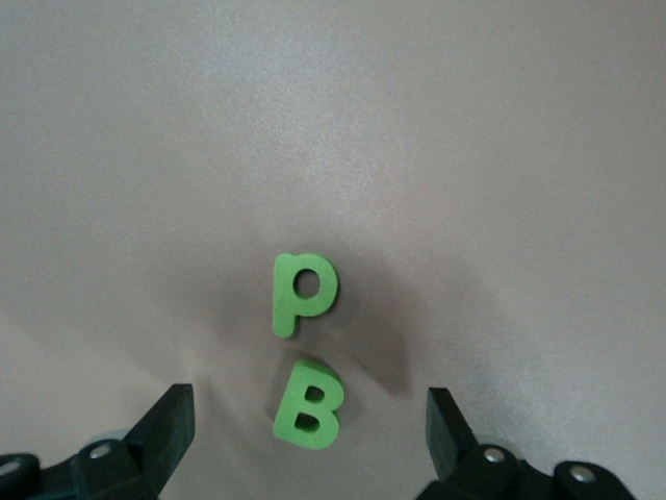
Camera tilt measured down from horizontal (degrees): 87°
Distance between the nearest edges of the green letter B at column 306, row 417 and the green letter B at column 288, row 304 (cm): 1.1 cm
